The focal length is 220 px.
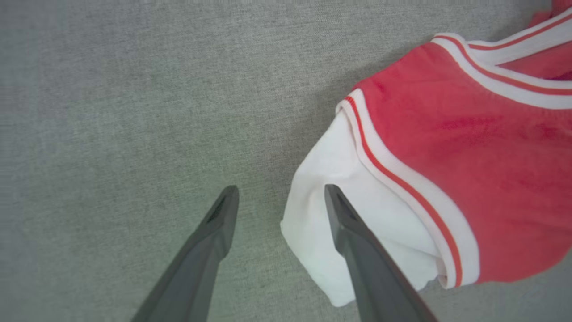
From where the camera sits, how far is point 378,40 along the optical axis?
0.141 m

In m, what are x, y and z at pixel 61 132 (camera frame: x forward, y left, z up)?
(0.126, 0.132, 0.013)

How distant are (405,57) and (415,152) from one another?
0.060 m

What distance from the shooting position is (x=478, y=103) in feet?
0.422

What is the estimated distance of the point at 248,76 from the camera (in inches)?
5.25

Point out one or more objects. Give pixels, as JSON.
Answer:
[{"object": "white sleeve", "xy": [312, 214]}]

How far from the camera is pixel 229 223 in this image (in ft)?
0.271

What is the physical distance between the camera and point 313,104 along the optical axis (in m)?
0.135

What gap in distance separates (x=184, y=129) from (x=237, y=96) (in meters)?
0.037

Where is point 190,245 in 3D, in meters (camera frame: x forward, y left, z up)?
(0.068, 0.029, -0.028)

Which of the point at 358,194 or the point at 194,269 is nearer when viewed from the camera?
the point at 194,269

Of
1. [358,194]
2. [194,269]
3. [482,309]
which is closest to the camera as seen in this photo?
[194,269]

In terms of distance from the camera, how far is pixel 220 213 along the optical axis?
81 mm

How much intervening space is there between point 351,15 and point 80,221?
0.209m

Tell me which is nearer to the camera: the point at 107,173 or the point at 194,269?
the point at 194,269

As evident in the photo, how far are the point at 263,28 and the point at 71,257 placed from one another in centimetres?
18.1

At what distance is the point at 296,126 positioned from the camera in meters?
0.134

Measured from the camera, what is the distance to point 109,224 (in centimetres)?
12.6
